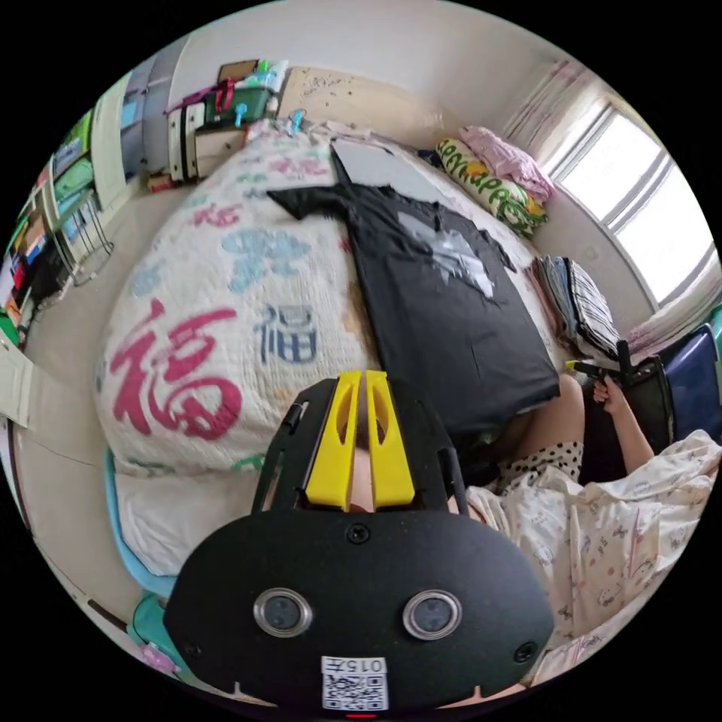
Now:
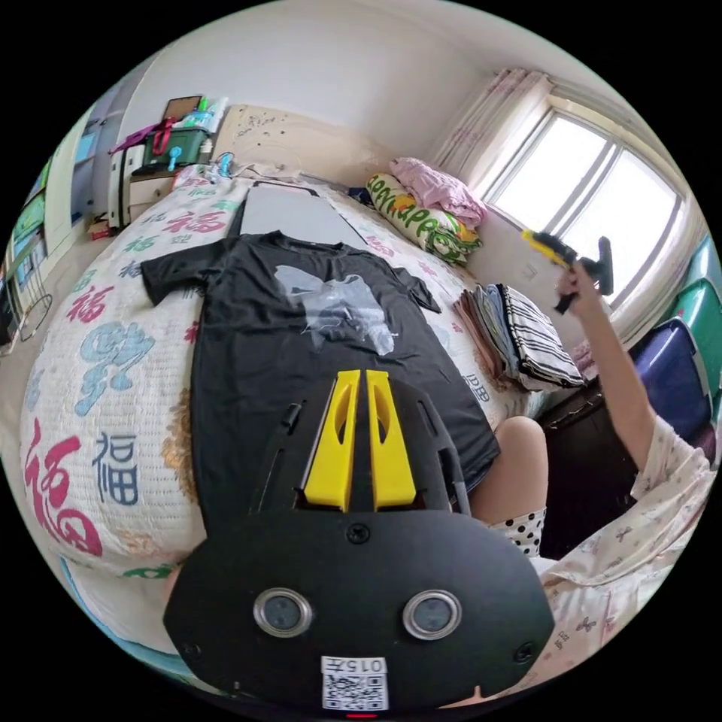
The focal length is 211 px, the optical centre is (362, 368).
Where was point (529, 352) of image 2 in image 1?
[586, 317]
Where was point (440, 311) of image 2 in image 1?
[516, 272]
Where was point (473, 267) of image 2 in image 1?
[538, 240]
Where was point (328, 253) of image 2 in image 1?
[430, 209]
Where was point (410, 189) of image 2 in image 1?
[481, 157]
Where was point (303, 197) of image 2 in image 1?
[382, 155]
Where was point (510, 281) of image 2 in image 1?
[574, 257]
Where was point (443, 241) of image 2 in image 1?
[513, 211]
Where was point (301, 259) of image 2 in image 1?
[413, 210]
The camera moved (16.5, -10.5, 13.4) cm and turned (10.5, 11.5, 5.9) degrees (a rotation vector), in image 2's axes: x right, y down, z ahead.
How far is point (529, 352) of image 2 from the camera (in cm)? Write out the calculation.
Match in image 1: (586, 317)
Lens distortion: too large to triangulate
Depth ≈ 58.5 cm
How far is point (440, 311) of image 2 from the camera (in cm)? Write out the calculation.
Match in image 1: (516, 272)
Lens distortion: too large to triangulate
Depth ≈ 76.1 cm
